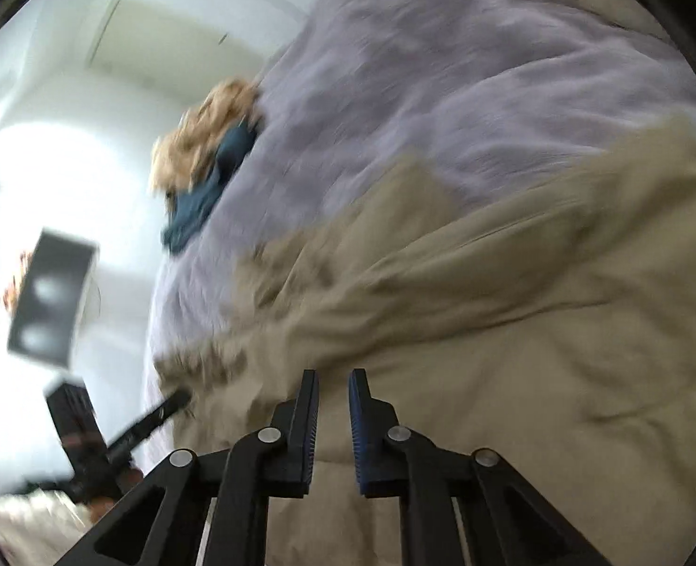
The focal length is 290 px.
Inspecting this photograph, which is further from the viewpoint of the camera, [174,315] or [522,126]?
[174,315]

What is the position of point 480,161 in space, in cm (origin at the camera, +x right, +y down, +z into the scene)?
(12.6, -11.7, 23.9)

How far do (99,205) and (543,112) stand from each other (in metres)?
2.113

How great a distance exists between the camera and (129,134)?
1.582 m

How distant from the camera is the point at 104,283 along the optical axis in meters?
1.222

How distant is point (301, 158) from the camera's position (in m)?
0.392

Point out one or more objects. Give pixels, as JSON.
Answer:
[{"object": "coat", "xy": [503, 324]}]

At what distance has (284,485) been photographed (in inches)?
2.27

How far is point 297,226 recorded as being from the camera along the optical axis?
1.249 ft

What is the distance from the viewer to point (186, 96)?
2045mm

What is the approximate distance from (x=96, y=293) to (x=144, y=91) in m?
2.047

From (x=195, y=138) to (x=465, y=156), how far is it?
907mm

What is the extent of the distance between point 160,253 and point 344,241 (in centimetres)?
179.8

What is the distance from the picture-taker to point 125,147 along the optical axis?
5.037ft

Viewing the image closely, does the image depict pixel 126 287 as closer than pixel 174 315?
No

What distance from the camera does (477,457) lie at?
0.062 meters

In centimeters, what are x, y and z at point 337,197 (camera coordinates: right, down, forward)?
(-1.3, -10.9, 35.9)

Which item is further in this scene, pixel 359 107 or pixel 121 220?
pixel 121 220
